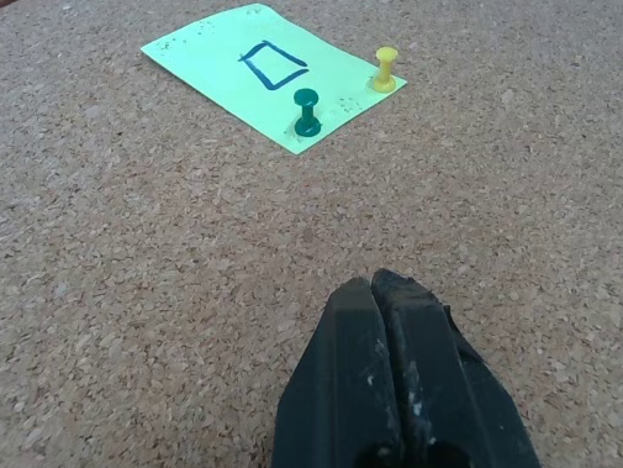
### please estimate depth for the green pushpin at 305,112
14.0 centimetres.

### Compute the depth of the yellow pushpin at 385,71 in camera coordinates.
15.6 centimetres.

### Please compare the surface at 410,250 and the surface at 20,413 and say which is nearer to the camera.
The surface at 20,413.

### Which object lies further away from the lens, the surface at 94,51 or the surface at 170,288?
The surface at 94,51.

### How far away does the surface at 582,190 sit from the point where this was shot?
12.8 centimetres.

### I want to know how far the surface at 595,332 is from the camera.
10.1 centimetres.

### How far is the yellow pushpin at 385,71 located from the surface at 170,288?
9.7 centimetres.

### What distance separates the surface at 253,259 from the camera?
11.5 centimetres.

